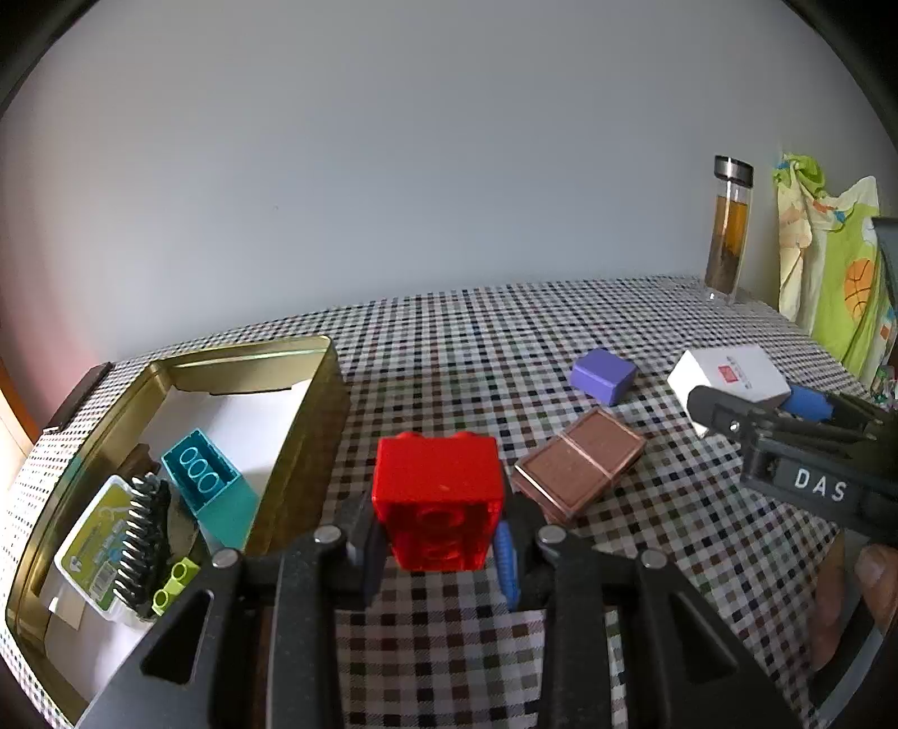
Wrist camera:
Input: Determine whether the red plastic building brick is narrower than 2 cm.
A) No
B) Yes
Output: A)
Input: Which is closer to the camera if you compare the open gold metal tin and the red plastic building brick?
A) the open gold metal tin
B) the red plastic building brick
Output: B)
